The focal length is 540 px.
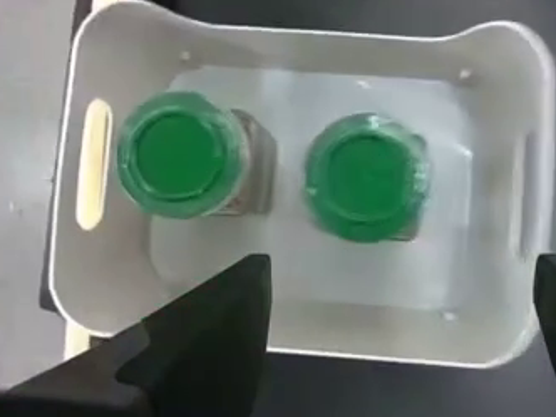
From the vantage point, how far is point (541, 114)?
20.1 cm

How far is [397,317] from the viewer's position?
26.2 centimetres

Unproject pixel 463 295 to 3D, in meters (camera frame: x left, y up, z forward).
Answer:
(-0.098, -0.046, 0.279)

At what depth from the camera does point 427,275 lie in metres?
0.284

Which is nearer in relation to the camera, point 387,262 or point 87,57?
point 87,57

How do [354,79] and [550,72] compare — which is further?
[354,79]

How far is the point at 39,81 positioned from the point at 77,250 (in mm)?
131

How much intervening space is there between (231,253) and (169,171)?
0.114 meters

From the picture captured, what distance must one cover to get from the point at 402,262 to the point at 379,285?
0.70 inches

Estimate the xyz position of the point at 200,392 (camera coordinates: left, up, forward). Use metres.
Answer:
(0.010, -0.024, 0.075)

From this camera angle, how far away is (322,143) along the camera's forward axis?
18.6 centimetres

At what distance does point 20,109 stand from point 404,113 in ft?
0.708

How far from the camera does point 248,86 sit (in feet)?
0.966

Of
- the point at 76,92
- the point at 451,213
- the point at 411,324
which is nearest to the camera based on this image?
the point at 76,92

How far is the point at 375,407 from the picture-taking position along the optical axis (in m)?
0.290

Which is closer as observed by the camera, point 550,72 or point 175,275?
point 550,72

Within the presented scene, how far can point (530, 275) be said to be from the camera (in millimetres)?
203

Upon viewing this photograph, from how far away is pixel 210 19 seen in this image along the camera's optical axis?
306 mm

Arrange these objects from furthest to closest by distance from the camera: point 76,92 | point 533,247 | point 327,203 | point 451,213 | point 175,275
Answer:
point 175,275
point 451,213
point 76,92
point 533,247
point 327,203

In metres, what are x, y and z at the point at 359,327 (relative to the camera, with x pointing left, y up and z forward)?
(-0.037, -0.053, 0.242)

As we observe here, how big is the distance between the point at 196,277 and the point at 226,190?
0.399 feet

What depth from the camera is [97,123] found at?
248mm

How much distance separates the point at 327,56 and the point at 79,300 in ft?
0.504
